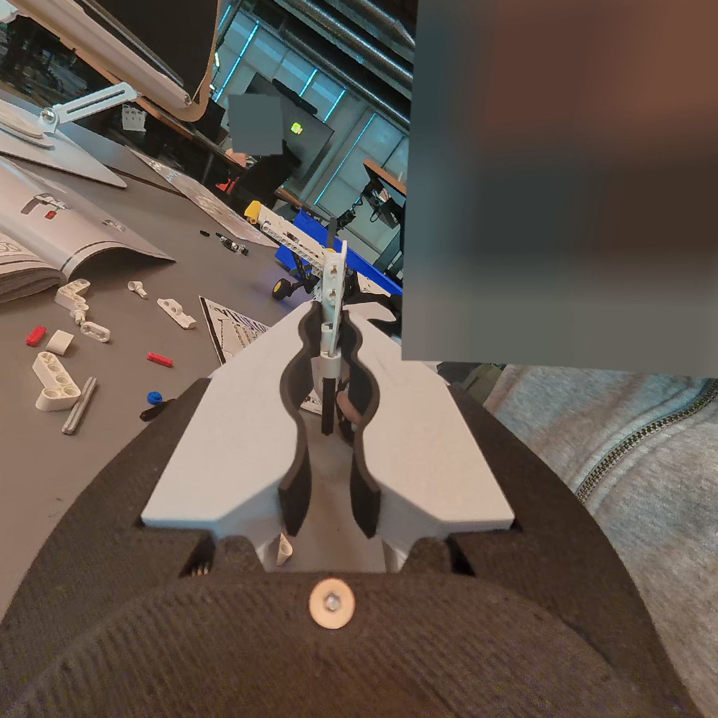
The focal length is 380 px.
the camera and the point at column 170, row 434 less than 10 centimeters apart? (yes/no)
Yes.
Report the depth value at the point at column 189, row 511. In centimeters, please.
6.5 centimeters or so.
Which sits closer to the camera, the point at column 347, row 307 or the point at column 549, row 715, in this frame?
The closer one is the point at column 549, row 715.
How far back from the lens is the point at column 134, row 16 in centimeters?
35.0 centimeters or so.
